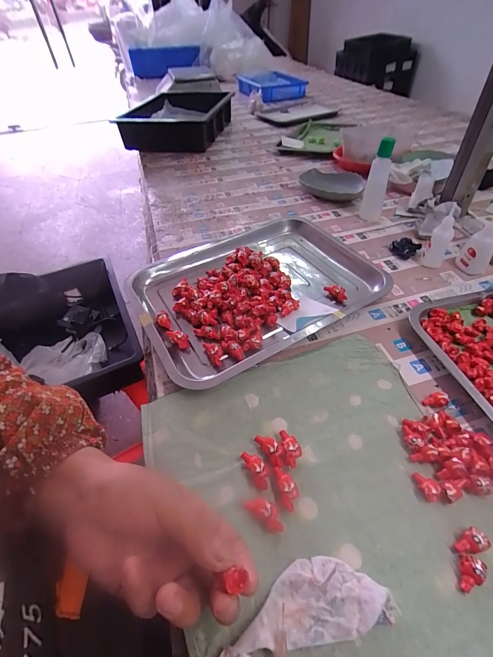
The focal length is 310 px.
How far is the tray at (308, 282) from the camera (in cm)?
48.2
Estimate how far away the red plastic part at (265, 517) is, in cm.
27.5
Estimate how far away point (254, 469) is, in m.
0.29
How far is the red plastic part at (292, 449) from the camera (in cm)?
31.3
